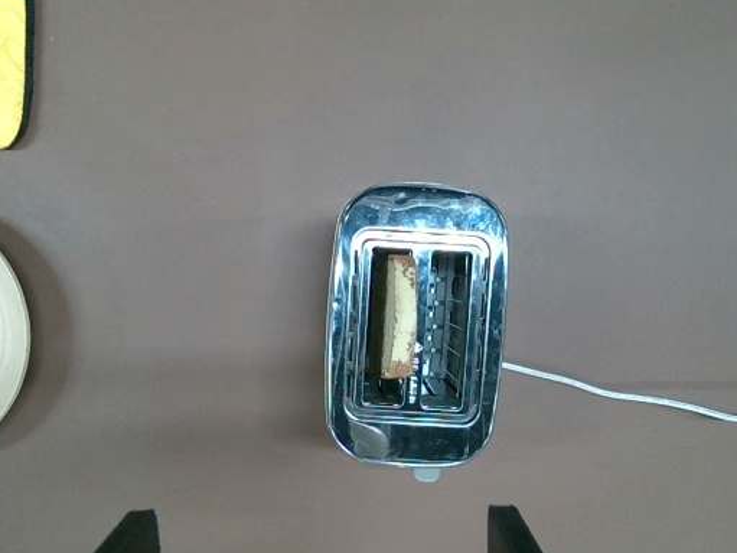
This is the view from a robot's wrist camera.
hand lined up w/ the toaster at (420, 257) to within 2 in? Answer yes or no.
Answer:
No.
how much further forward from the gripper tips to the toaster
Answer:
The toaster: 13.0 in.
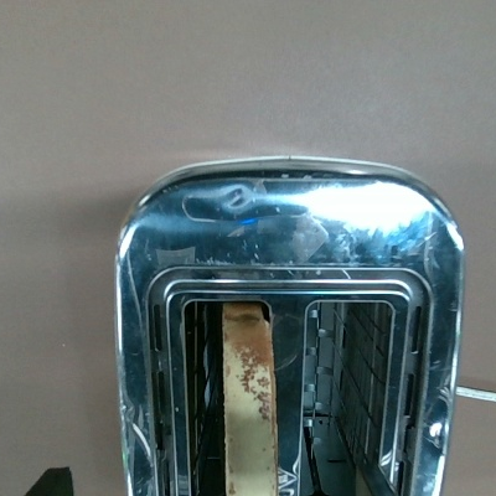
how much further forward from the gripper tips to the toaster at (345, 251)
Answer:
The toaster: 1.5 in.
